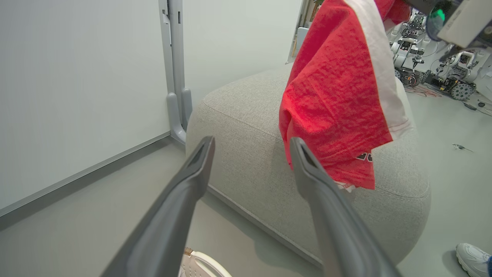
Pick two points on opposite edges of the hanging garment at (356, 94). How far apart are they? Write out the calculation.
Physical size ≈ 13.8 cm
Edges: (283, 94), (398, 94)
Apparent size = 398 − 283 = 115 px
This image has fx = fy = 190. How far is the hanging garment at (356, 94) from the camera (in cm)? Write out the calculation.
Distance from the camera = focal length × physical size / apparent size = 190 × 13.8 / 115 = 22.8 cm
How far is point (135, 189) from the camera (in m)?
0.632
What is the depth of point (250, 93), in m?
0.499
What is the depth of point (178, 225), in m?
0.068
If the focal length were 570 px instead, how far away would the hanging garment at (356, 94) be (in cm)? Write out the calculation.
Distance from the camera = focal length × physical size / apparent size = 570 × 13.8 / 115 = 68.4 cm
